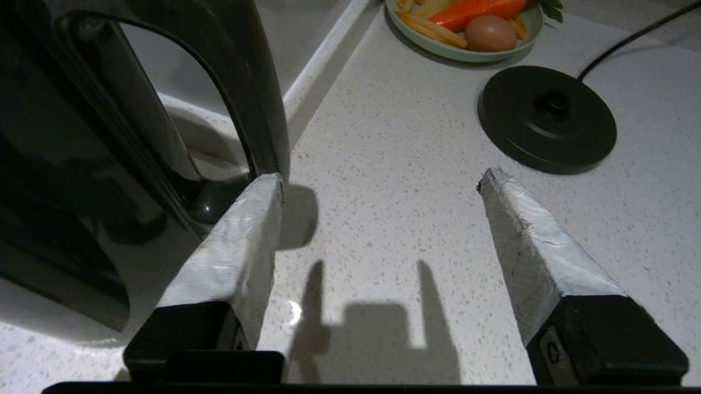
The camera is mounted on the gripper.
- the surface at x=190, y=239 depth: 20 cm
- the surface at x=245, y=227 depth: 10 cm
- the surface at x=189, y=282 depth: 8 cm
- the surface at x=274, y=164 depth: 16 cm
